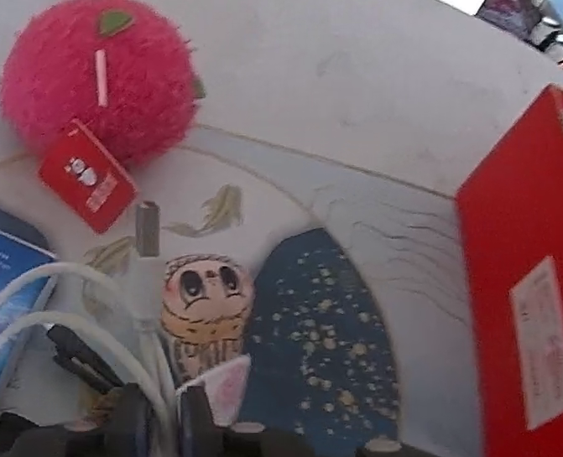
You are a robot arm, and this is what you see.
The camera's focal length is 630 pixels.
Comparing how far pixel column 536, row 148 and the round owl-face toy at column 208, row 303 are from the camera, the farther is pixel column 536, row 148.
From the pink plush ball at column 99, row 93 to the round owl-face toy at column 208, row 303 it is 101 millimeters.
The distance separating the red-and-white cardboard box at column 544, row 319 and the red tag at column 88, row 177 is roughly 227 millimeters.
The distance between the lens and the pink plush ball at column 99, row 93 is 256 millimeters.
Measured from the camera, the closer of pixel column 106, row 386 and the red-and-white cardboard box at column 544, row 319 is pixel column 106, row 386.
The distance from the camera to the red tag at column 88, row 177 is 271 millimeters.
